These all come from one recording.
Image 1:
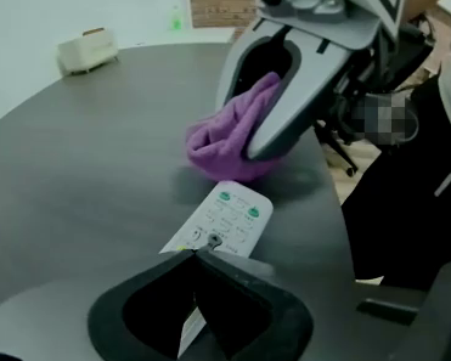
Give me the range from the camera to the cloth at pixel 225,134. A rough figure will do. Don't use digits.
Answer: thirteen centimetres
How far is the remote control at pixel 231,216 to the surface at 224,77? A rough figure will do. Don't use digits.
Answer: twelve centimetres
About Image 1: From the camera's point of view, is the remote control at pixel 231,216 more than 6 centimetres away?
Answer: yes
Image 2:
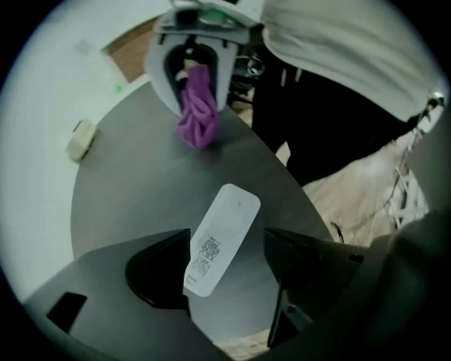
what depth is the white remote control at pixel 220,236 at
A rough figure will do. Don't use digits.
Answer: eleven centimetres
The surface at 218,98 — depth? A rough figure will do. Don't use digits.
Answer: eleven centimetres
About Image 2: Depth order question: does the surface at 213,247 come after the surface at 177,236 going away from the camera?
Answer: yes
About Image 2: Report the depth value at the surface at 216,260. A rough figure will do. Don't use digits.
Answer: ten centimetres
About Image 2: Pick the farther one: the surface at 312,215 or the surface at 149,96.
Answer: the surface at 149,96
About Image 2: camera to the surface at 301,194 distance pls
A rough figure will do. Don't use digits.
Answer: twelve centimetres
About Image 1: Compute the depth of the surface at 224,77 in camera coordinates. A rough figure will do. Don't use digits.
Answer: fifteen centimetres
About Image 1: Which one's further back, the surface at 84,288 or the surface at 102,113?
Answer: the surface at 102,113
